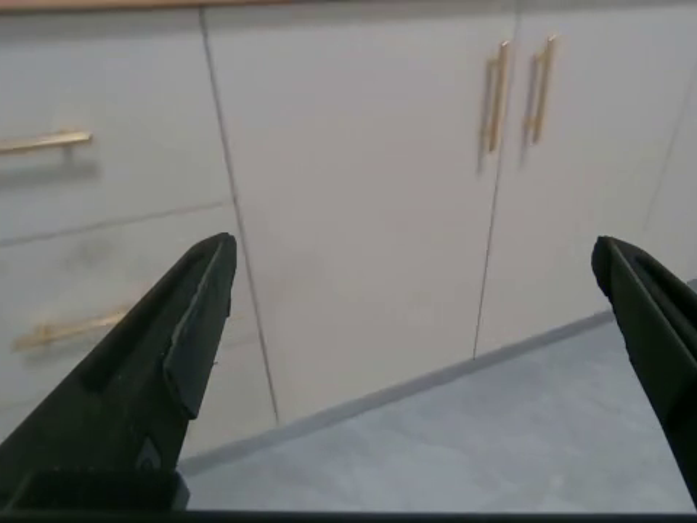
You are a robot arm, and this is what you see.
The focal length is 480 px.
how about the surface at [339, 416], is it farther than 60 in from the camera
Answer yes or no.
=> no
how about the surface at [501, 403], is it farther than 33 in from the camera
Answer yes or no.
=> yes
how about the surface at [350, 477], is it farther than 16 in from the camera
Answer yes or no.
=> yes
